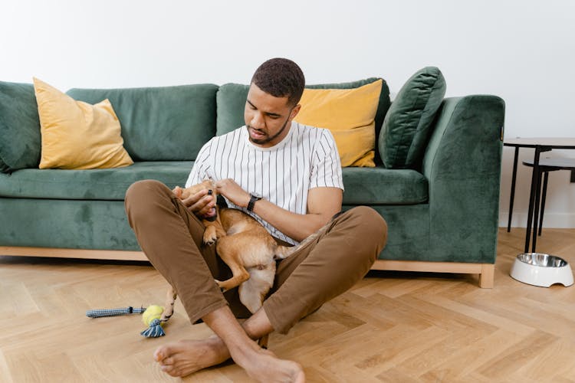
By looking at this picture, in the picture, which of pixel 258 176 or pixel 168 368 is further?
pixel 258 176

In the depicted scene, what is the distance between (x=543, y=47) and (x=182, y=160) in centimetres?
246

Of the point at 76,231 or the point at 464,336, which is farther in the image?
the point at 76,231

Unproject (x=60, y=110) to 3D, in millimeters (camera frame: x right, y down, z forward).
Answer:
(-1222, -435, 2295)

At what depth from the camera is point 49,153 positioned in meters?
2.21

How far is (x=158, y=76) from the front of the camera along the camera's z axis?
309cm

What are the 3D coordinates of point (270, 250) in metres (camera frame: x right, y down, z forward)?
(-0.06, 0.19, 1.37)

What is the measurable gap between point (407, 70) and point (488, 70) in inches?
21.2

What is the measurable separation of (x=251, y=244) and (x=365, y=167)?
40.2 inches

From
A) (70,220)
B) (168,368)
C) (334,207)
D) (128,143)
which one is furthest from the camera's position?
(128,143)

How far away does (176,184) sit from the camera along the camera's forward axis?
2037 millimetres

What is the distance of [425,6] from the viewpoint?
2814 millimetres

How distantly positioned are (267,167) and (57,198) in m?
1.24

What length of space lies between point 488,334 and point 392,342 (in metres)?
0.35

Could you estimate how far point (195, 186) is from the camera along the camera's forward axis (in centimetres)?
143

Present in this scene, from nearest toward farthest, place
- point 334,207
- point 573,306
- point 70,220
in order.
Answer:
point 334,207 → point 573,306 → point 70,220

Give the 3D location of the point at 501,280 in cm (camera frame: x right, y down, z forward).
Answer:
(101, 42, 201)

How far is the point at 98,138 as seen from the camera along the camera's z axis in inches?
93.1

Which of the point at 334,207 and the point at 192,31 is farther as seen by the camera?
the point at 192,31

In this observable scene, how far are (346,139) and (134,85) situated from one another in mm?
1748

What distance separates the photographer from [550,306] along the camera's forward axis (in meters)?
1.71

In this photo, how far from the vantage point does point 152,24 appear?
3.02 m

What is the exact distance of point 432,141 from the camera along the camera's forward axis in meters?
2.00
